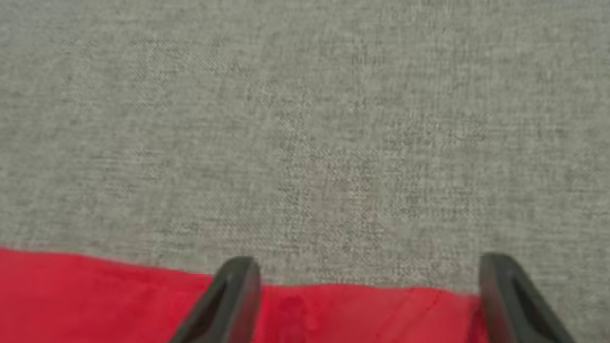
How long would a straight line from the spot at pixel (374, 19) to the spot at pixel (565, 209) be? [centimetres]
7.5
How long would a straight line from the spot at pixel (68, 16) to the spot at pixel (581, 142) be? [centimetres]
15.5
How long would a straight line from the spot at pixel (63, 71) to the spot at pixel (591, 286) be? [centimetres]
15.2
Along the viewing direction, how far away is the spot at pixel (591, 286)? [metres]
0.110
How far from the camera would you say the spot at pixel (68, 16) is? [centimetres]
18.4
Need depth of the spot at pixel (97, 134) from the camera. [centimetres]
15.5
